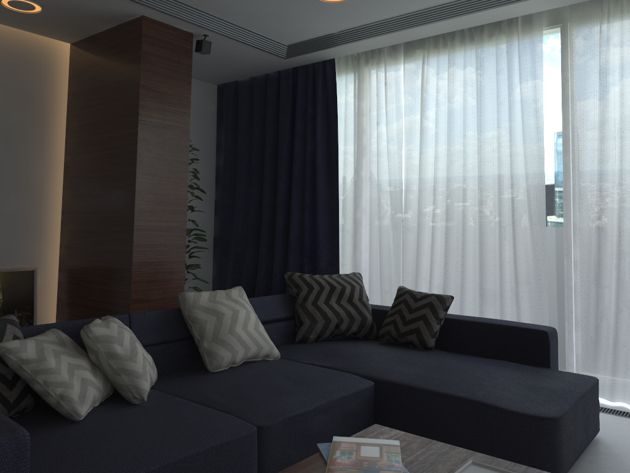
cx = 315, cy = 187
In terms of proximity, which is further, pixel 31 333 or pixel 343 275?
pixel 343 275

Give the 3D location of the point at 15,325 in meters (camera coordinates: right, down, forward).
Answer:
(-1.21, 0.56, 2.20)

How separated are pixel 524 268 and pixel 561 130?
0.99 m

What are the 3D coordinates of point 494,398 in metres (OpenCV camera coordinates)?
(0.80, 0.94, 2.43)

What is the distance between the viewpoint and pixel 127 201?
3858mm

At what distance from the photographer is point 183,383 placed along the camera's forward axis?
256 cm

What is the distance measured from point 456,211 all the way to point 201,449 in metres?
2.81

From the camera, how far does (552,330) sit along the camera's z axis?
10.2 ft

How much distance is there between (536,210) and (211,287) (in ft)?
11.0

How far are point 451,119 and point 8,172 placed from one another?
11.4ft

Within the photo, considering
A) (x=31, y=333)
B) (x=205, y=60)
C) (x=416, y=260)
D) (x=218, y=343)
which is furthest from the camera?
(x=205, y=60)

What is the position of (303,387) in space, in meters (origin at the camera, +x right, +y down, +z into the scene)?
(-0.06, 0.92, 2.51)

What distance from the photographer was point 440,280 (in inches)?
165

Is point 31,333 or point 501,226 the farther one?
point 501,226

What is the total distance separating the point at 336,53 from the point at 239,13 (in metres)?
1.11

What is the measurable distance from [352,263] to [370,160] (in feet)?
2.99

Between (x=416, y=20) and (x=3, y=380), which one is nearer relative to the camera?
(x=3, y=380)

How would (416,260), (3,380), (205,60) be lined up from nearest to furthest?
(3,380)
(416,260)
(205,60)

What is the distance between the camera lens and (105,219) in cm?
402

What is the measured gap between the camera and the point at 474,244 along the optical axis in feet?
13.3

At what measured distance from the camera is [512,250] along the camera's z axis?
3.85m

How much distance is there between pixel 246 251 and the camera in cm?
537

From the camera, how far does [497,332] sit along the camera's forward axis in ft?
10.5
